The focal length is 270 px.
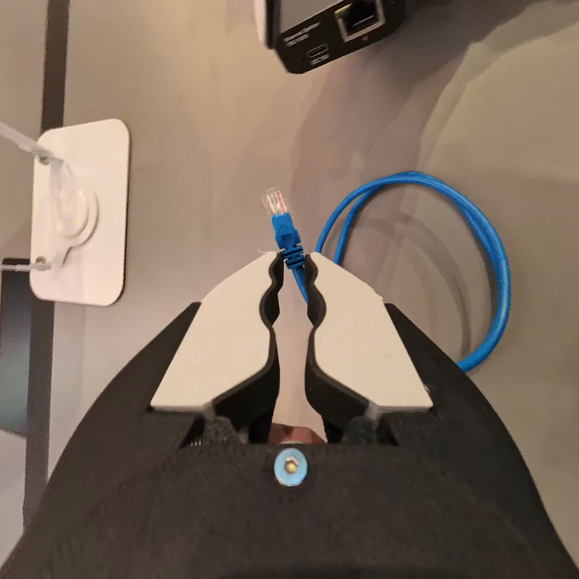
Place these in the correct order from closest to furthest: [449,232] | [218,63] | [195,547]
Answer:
[195,547] < [449,232] < [218,63]

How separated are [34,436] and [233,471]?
1.699 feet

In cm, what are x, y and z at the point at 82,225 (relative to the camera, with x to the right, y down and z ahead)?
(-25.5, -8.1, 33.8)

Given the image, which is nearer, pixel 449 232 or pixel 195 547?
pixel 195 547

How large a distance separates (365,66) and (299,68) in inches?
6.23

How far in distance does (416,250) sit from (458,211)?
0.043 meters

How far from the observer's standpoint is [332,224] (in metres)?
0.248

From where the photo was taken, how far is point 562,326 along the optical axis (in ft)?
0.644

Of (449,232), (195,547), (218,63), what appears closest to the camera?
(195,547)

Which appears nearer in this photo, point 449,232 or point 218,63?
point 449,232

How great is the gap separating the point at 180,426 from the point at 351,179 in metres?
0.236

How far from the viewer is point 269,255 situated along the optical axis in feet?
0.393

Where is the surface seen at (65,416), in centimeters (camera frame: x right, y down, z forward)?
(-29.6, 16.6, 37.5)

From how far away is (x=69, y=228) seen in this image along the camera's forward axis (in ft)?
1.131

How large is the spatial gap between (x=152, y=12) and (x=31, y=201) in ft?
0.968

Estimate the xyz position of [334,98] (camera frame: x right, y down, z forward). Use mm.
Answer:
(43, -177, 242)

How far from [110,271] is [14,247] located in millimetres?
196

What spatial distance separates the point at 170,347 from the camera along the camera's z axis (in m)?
0.079

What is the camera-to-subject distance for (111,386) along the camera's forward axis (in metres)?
0.069

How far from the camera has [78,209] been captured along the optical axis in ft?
1.116

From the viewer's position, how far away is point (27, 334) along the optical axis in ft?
1.302

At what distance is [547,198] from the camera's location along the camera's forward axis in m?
0.195
